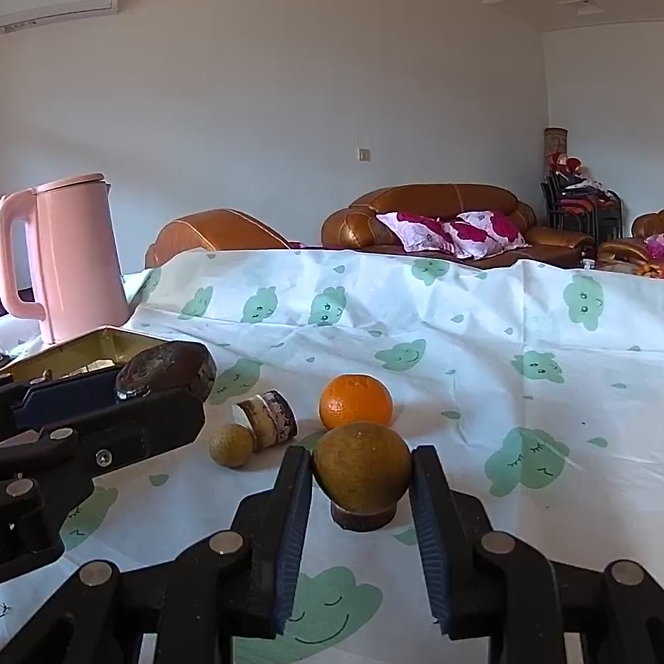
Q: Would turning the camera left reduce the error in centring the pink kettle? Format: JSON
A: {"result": "yes"}
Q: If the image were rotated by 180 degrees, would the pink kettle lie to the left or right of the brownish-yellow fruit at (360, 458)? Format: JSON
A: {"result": "right"}
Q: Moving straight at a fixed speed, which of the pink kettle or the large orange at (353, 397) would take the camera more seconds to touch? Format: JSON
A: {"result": "the pink kettle"}
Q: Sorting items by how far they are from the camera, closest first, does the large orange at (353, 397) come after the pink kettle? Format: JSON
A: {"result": "no"}
